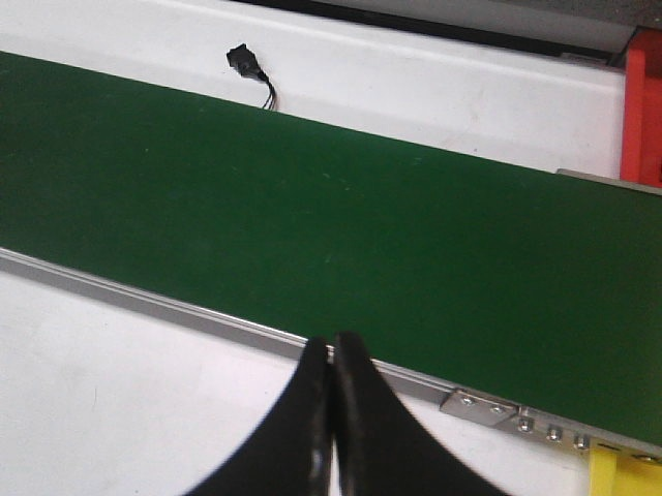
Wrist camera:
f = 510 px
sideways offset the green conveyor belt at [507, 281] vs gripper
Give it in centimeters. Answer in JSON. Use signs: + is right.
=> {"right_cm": 9.9}
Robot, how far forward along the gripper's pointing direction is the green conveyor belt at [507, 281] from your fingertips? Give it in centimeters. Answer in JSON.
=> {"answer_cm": 16.0}
